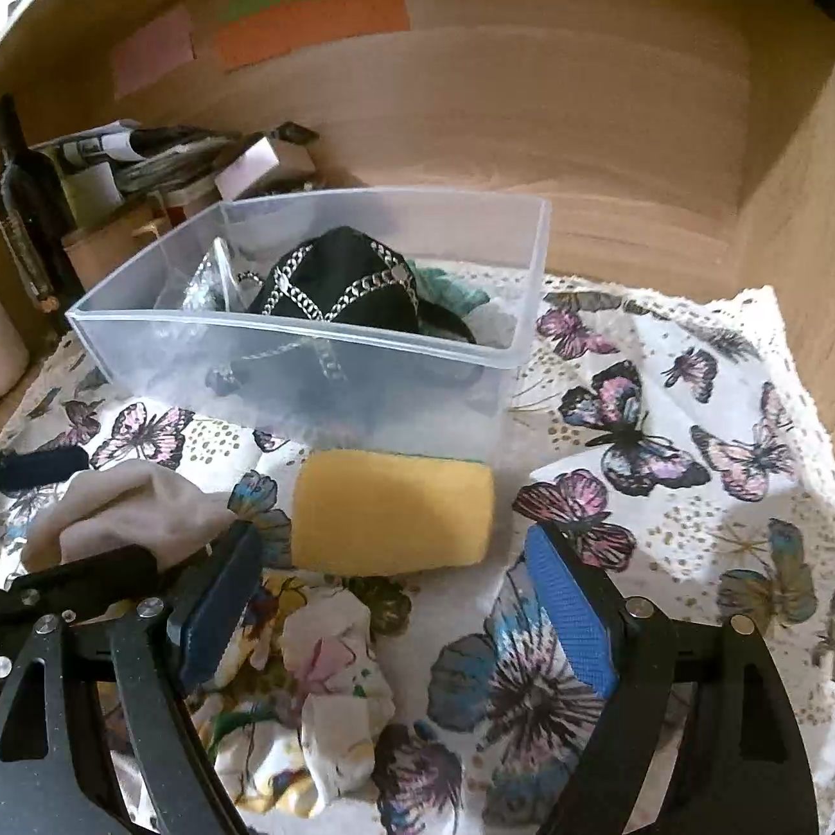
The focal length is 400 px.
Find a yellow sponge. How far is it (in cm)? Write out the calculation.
Location: (394, 510)
Endpoints: (292, 507), (492, 526)
Apparent size = √((492 - 292)² + (526 - 507)²) = 201 px
Physical size ≈ 6.2 cm
Distance = focal length · physical size / apparent size = 400 · 6.2 / 201 = 12.3 cm
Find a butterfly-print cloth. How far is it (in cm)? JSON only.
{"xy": [692, 449], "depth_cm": 15.0}
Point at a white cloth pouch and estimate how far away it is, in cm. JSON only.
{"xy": [126, 507], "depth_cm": 11.0}
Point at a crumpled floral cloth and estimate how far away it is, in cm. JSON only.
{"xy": [333, 693], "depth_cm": 9.3}
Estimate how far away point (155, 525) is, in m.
0.11
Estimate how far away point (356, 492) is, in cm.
11.9
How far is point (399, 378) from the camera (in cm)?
12.2
